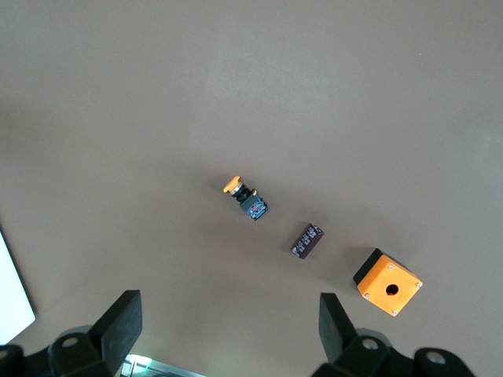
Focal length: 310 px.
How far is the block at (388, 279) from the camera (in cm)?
52.5
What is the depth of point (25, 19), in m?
0.516
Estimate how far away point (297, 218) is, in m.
0.560
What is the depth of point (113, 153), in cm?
55.5
